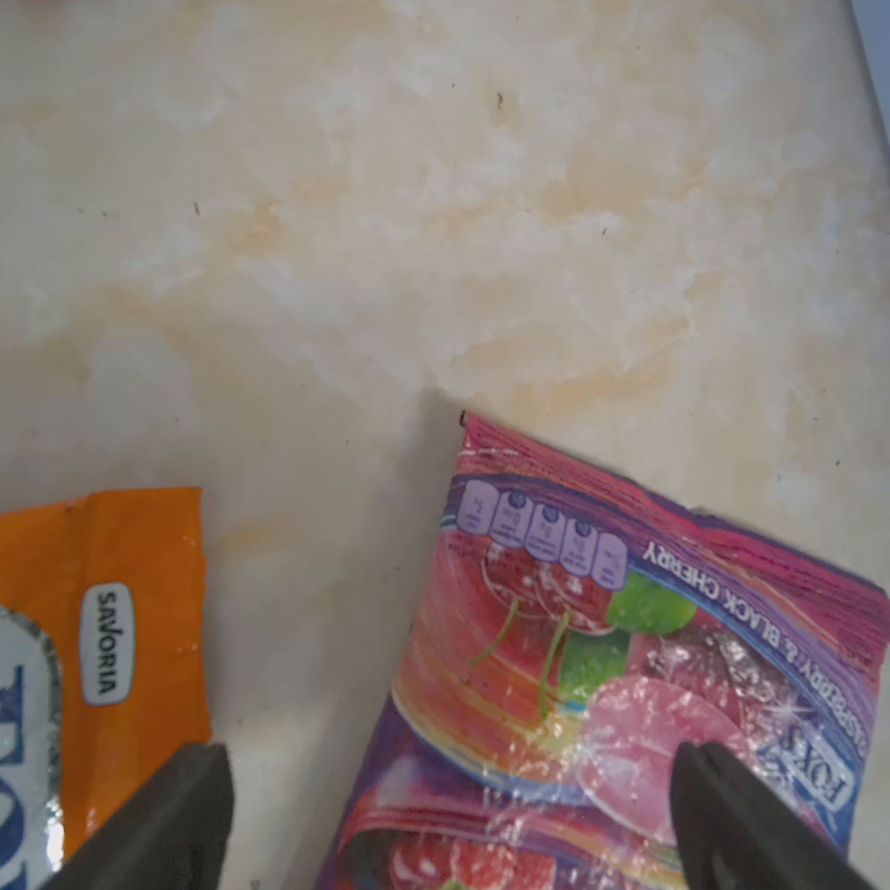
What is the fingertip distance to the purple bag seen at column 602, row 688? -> About 5.2 centimeters straight-line.
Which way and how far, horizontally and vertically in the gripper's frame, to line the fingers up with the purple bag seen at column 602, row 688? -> Go 3.8 centimeters right and 2.1 centimeters down.
